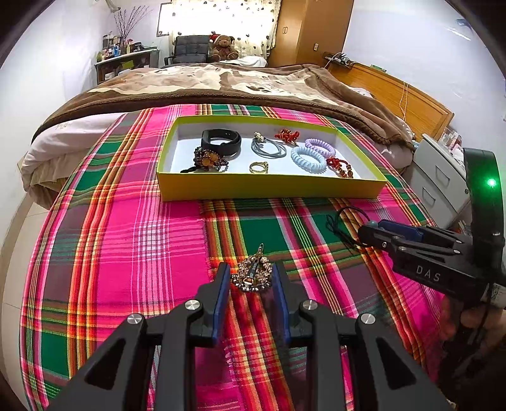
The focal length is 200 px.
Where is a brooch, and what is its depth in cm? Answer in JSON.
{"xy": [253, 276], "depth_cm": 13.2}
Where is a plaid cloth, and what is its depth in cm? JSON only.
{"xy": [114, 251], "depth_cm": 13.3}
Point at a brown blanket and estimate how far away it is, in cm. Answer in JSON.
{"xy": [306, 87], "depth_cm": 112.9}
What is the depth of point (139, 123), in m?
0.289
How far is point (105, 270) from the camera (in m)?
0.121
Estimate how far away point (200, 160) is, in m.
0.196
